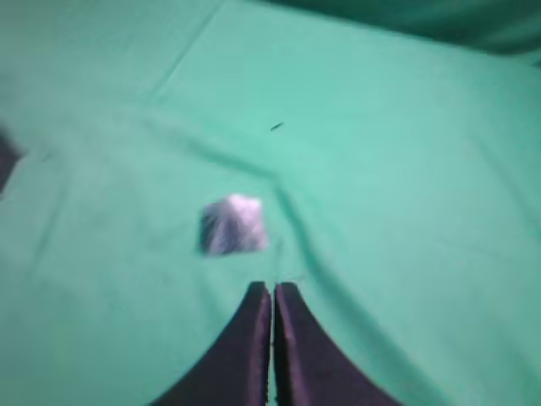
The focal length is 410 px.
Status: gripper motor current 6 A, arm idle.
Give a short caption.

Small pale object on green cloth

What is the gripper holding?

The gripper isn't holding anything.

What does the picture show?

A blurry view of a small pale, greyish-pink object on a wrinkled green cloth, with dark gripper fingers at the bottom edge.

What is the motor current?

6 A

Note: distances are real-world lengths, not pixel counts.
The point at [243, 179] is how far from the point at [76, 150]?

19.8 cm

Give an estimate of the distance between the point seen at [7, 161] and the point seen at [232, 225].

26.4 cm

